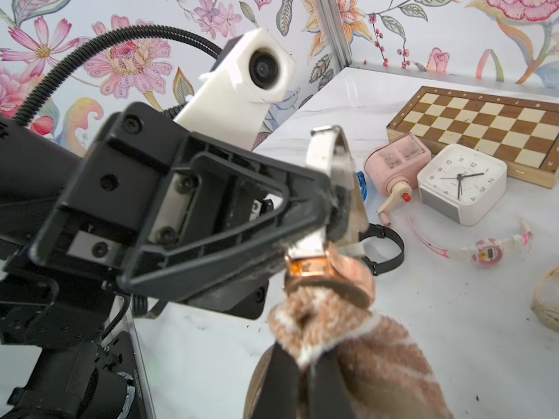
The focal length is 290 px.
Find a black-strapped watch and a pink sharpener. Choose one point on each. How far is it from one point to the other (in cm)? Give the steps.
Black-strapped watch: pixel (387, 248), depth ≈ 39.4 cm
Pink sharpener: pixel (396, 165), depth ≈ 41.7 cm
Offset in the image plane ≈ 11.0 cm
Depth offset = 41.7 − 39.4 = 2.3 cm
Straight-line distance = √(offset in the image plane² + depth offset²) = √(11.0² + 2.3²) = 11.2 cm
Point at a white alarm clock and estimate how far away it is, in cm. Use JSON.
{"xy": [462, 182], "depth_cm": 37.7}
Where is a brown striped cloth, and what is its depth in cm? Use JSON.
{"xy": [364, 350], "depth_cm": 8.0}
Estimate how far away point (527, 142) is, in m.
0.383
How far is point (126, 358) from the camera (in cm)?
43.4
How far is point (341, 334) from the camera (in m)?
0.076
